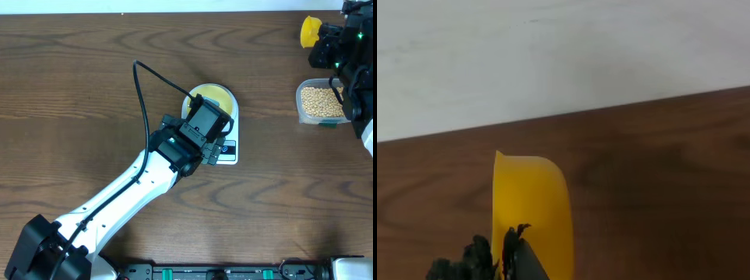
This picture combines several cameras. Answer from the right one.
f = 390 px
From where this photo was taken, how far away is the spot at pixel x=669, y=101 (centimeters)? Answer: 49.0 centimeters
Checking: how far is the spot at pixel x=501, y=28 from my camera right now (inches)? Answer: 15.0 inches
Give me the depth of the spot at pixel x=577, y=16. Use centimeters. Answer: 38.6 centimeters
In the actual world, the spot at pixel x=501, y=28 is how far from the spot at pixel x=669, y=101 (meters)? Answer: 0.224 meters
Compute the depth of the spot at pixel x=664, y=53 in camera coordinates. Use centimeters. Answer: 43.9 centimeters
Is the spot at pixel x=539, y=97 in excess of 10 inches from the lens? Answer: Yep
